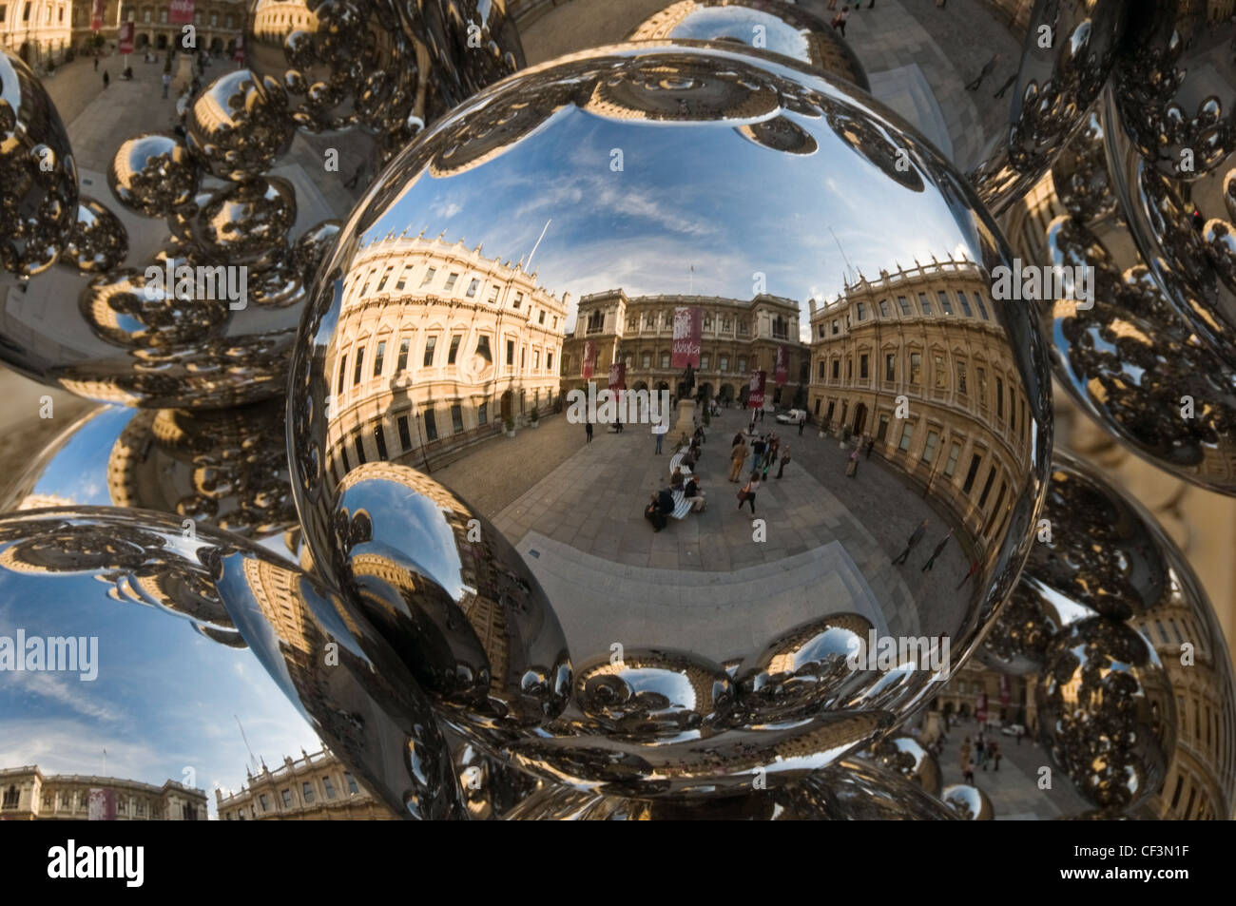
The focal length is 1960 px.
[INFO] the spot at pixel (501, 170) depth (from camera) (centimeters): 257
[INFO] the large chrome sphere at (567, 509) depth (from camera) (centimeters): 251
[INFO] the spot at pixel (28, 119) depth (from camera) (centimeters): 315
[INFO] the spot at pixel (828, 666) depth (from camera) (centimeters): 260
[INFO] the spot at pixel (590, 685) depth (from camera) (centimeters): 260
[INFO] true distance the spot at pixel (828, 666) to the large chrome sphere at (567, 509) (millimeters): 412
